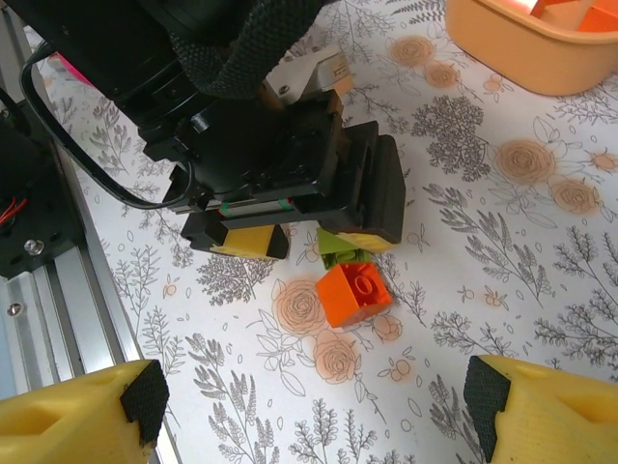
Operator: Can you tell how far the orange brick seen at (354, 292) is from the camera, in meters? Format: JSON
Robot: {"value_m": 0.231}
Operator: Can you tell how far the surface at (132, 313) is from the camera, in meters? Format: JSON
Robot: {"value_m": 0.276}
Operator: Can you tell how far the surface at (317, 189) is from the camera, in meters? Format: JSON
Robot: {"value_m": 0.150}
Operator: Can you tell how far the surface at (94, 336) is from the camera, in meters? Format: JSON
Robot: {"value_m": 0.274}
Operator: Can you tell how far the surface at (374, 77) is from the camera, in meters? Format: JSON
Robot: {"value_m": 0.338}
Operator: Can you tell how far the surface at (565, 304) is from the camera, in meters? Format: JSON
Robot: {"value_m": 0.232}
